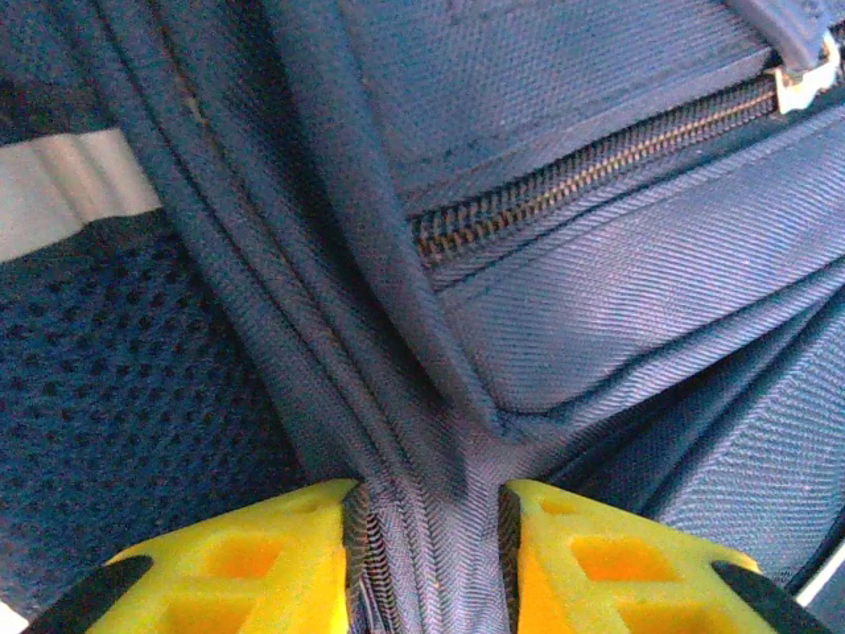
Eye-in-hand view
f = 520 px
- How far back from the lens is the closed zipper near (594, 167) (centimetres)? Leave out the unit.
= 8.6
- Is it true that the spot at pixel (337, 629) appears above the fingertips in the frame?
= no
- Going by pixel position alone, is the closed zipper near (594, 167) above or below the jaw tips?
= above
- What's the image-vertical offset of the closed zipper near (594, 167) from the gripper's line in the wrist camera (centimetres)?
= up 5.6
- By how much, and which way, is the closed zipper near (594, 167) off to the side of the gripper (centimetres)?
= right 2.7
